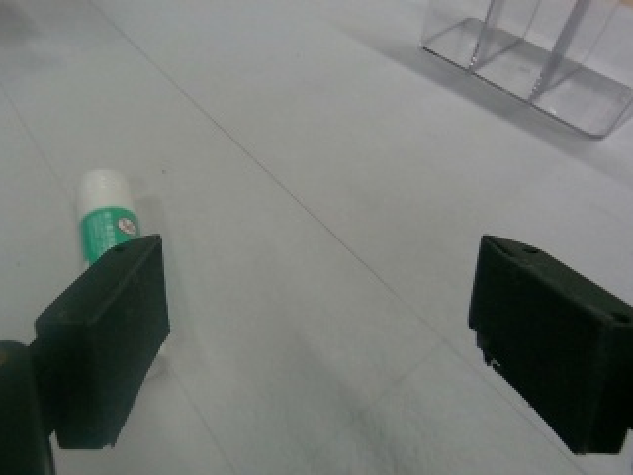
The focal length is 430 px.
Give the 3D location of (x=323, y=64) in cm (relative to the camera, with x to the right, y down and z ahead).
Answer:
(0.4, -11.4, 28.5)

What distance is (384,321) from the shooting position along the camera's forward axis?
0.590 ft

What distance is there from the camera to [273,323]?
0.582 feet

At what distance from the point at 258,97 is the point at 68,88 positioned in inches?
5.02

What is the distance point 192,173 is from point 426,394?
0.155m

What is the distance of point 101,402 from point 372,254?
0.485 ft

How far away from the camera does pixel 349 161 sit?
0.233 metres

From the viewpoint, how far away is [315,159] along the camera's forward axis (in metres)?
0.233

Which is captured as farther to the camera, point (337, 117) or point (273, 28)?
point (273, 28)

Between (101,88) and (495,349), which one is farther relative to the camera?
(101,88)

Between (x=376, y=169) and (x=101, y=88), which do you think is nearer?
(x=376, y=169)

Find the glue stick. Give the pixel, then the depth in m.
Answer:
(105, 220), 0.173 m

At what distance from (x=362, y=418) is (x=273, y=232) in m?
0.090

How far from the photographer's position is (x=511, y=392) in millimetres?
166

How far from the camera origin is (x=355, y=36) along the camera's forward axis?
12.02 inches

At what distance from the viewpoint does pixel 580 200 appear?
0.221 m

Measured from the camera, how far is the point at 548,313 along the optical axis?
3.09 inches

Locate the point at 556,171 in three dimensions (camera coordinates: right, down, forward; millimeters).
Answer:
(123, -34, 231)
